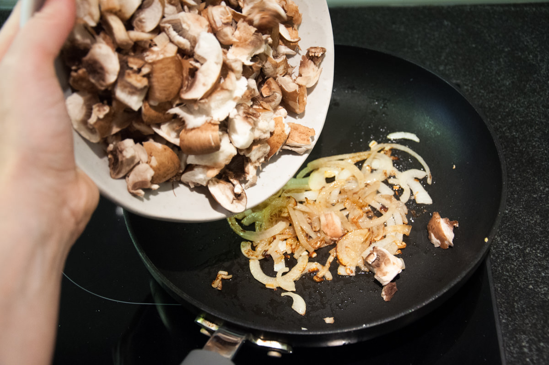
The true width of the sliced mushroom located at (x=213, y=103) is 1.7 centimeters.
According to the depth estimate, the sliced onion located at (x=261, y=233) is 36.5 centimeters from the camera.
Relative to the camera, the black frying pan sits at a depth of 34.0 centimeters.
